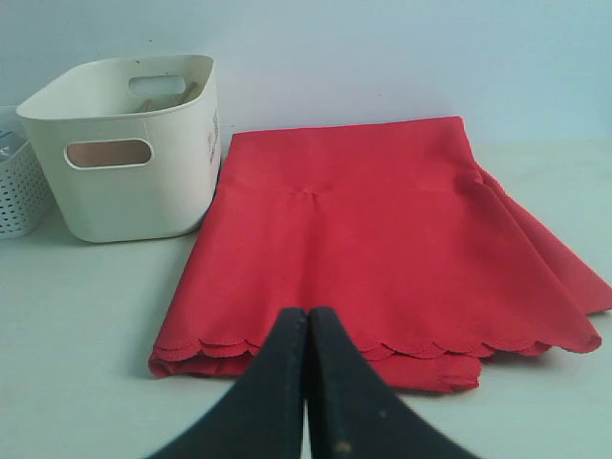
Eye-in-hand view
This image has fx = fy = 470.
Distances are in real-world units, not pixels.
1. What distance separates the spot at (19,30) from the spot at (157,280)? Roughly is fine.
42 cm
2. Is the spot at (19,30) further away from the camera than the spot at (157,280)?
yes
3. Say whether the spot at (185,349) is located less than 20 cm from the camera that shot this.
no
